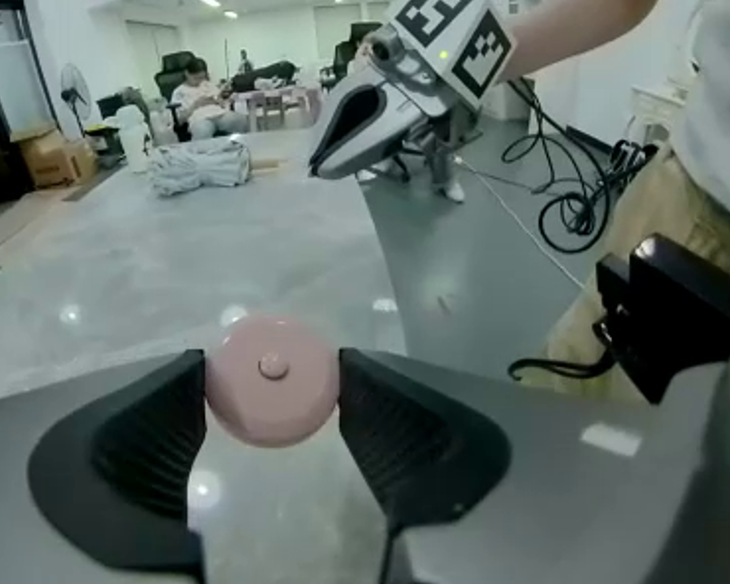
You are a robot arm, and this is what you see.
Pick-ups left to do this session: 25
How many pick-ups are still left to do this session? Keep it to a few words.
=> 25 pick-ups
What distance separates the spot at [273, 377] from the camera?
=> approximately 3.8 in
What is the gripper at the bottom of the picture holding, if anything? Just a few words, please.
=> A round pink object with a small knob
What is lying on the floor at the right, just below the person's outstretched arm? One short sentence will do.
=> It is a tangle of black cables.
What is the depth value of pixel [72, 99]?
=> approximately 74.4 in
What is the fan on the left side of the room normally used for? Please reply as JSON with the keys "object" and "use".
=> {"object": "fan", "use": "moving air to keep people cool"}
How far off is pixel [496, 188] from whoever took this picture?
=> approximately 80.9 in
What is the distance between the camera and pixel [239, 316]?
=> approximately 12.1 in
